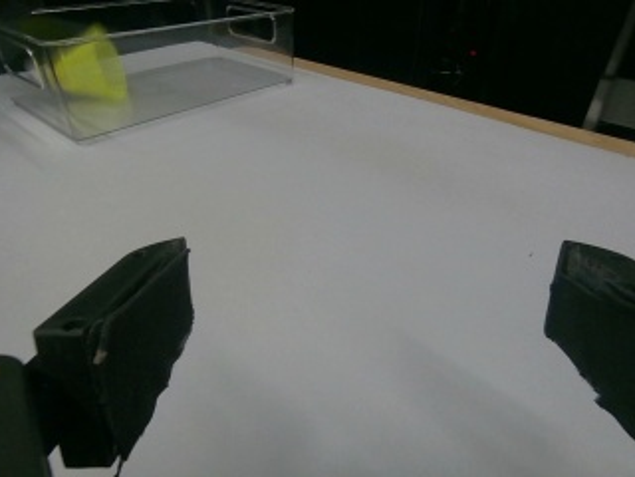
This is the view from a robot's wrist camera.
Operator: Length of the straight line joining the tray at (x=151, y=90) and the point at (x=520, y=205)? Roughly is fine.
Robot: 317 millimetres.
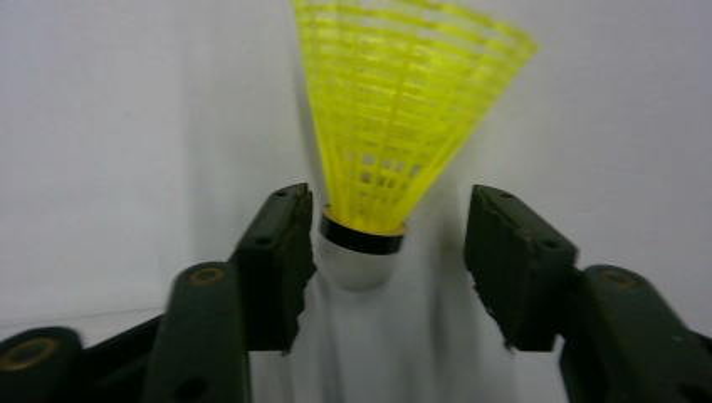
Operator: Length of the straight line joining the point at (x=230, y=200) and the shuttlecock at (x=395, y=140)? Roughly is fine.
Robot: 76 millimetres.
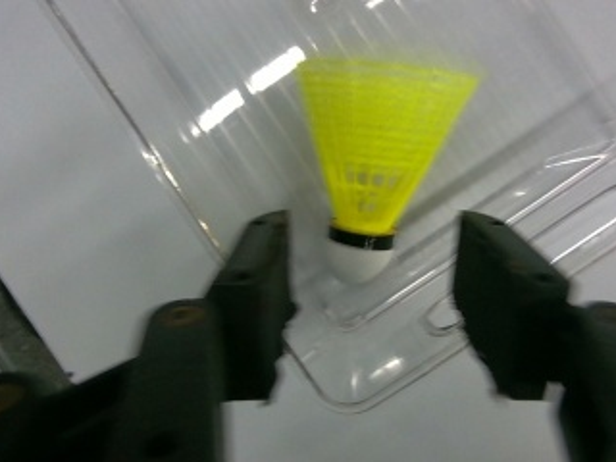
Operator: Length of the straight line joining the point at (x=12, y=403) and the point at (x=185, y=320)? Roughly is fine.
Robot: 25 millimetres.
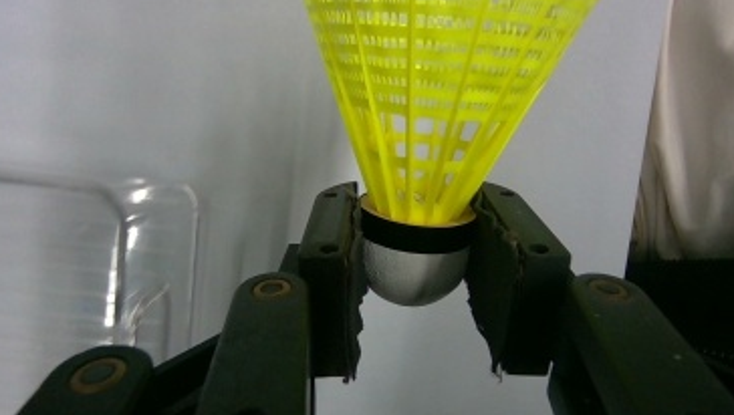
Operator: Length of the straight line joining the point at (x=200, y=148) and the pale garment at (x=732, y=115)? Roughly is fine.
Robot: 255 millimetres.
